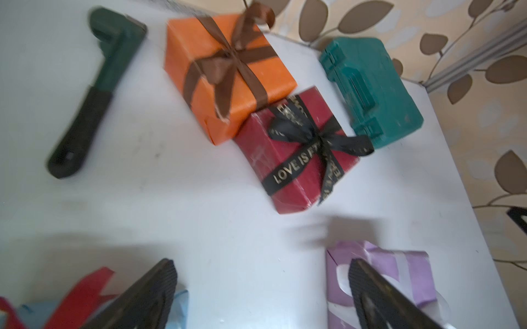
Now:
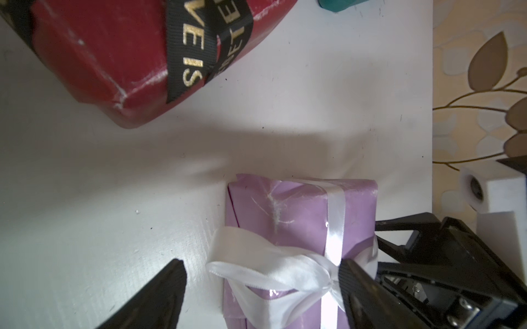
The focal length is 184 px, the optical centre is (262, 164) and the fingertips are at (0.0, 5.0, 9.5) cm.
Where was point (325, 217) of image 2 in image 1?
[396, 267]
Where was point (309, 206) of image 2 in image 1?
[385, 258]
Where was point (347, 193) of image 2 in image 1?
[407, 256]
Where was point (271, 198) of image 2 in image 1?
[365, 250]
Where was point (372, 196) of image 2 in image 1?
[425, 261]
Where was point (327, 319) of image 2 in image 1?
out of view
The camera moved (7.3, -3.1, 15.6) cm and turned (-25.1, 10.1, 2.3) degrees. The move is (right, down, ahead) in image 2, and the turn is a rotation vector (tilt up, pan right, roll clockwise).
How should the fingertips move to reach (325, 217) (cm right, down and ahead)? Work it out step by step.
Match in image 1: (396, 267)
Lens distortion: small, but non-square pixels can throw off triangulation
Estimated depth ≈ 13.6 cm
Right of the camera ≈ 4.7 cm
Down from the camera ≈ 3.7 cm
Offset = (right, down, depth) − fingertips = (4.7, 3.7, 13.6) − (0.0, 5.0, 9.5) = (4.7, -1.3, 4.1) cm
Between the fingers? no
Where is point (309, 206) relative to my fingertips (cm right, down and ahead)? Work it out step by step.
Match in image 1: (385, 258)
Lens distortion: small, but non-square pixels can throw off triangulation
Estimated depth ≈ 12.7 cm
Right of the camera ≈ 3.2 cm
Down from the camera ≈ 2.7 cm
Offset = (right, down, depth) − fingertips = (3.2, 2.7, 12.7) − (0.0, 5.0, 9.5) = (3.2, -2.3, 3.2) cm
Between the fingers? no
